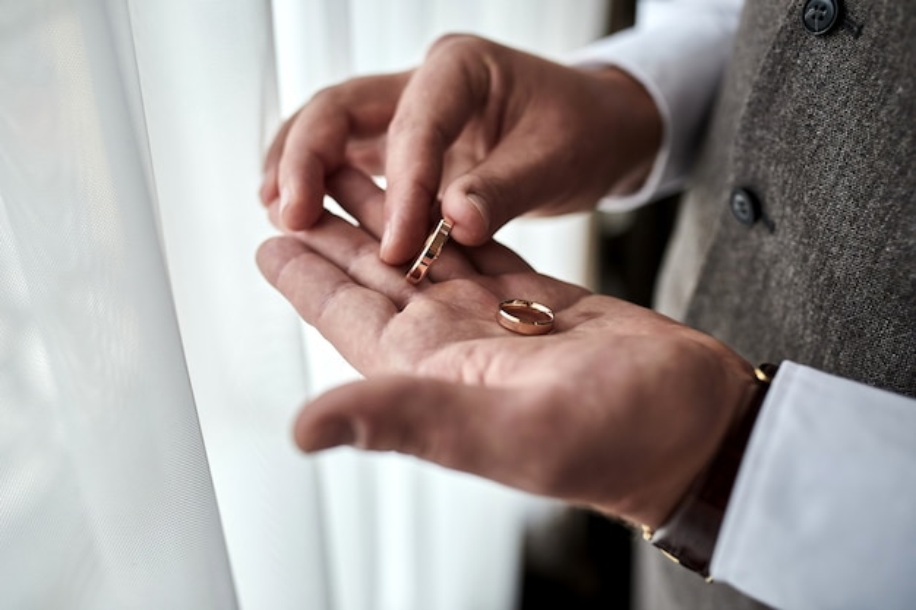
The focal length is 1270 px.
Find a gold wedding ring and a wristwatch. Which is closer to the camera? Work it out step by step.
Gold wedding ring: pixel (429, 252), depth ≈ 38.8 cm
Wristwatch: pixel (710, 493), depth ≈ 33.4 cm
Comparison: 33.4 < 38.8
Closer to the camera: wristwatch
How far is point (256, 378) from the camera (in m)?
0.428
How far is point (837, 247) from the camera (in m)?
0.375
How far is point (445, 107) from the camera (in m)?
0.424
